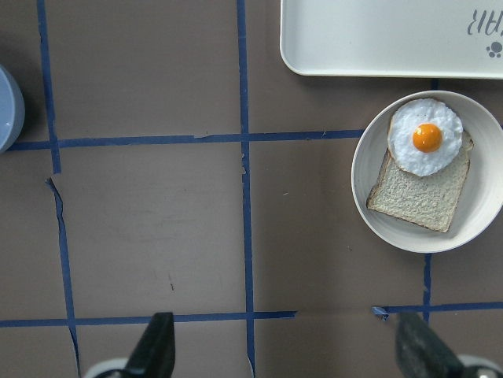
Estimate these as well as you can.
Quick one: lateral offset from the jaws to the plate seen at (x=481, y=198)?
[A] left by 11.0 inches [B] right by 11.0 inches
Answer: [B] right by 11.0 inches
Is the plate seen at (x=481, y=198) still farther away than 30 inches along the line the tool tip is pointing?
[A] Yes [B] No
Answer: [B] No
